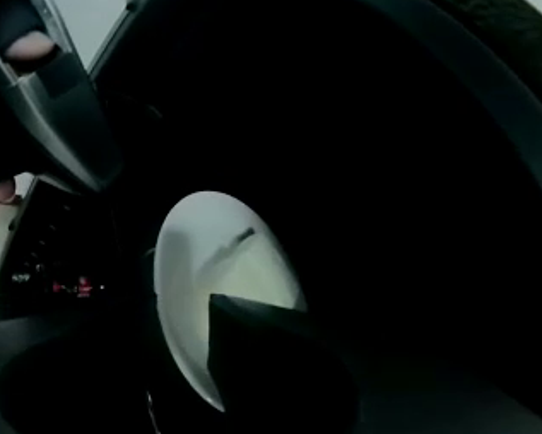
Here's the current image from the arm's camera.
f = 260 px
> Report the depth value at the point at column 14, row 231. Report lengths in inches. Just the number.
11.3
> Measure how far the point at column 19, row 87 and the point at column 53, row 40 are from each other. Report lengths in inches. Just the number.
1.0
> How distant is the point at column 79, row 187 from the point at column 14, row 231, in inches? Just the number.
14.5
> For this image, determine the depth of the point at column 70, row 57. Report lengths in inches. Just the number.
2.6
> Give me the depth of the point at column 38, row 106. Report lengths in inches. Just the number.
2.4
